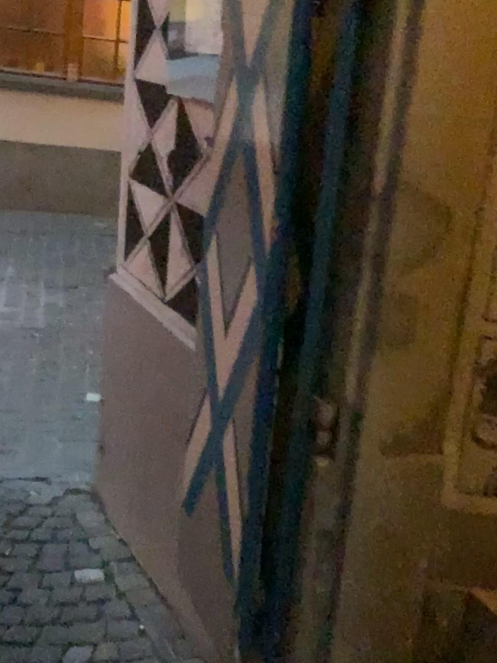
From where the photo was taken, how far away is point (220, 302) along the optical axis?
1.82 metres

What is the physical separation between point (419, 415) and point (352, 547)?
27 centimetres

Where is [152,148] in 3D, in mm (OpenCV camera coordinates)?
(-257, -490, 2609)

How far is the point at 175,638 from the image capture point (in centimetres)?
226

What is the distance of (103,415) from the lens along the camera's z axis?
9.60 ft

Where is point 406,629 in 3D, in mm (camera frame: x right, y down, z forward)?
(303, 570, 1828)

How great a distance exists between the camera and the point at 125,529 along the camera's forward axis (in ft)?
8.98

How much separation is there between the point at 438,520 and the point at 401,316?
395 millimetres

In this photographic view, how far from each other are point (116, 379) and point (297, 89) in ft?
4.73

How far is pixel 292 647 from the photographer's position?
1.82m

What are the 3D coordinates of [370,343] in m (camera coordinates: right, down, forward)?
(0.21, 0.02, 1.63)

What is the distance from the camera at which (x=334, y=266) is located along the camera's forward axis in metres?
1.63

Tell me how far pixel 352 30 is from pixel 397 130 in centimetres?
17

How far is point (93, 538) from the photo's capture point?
2.76 metres

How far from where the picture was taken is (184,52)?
232cm

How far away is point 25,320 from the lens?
4.90 metres
